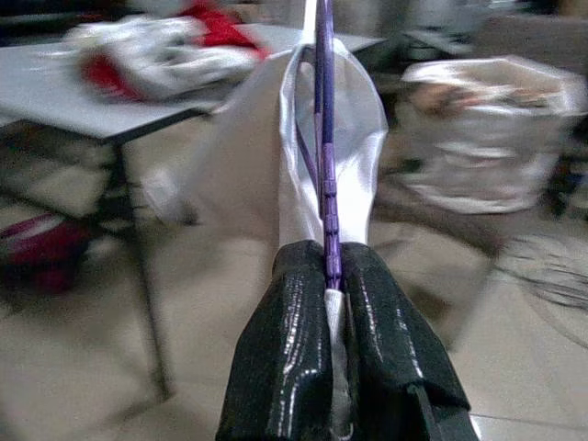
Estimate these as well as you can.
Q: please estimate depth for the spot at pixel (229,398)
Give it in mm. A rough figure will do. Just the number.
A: 58
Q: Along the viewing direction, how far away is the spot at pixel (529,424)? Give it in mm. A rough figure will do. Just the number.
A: 866
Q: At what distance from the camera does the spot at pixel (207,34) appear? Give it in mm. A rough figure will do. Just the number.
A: 736
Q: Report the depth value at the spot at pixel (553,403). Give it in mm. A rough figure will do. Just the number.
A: 910
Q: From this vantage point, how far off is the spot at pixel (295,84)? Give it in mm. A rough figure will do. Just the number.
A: 143
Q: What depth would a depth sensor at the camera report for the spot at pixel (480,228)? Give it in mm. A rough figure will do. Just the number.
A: 875
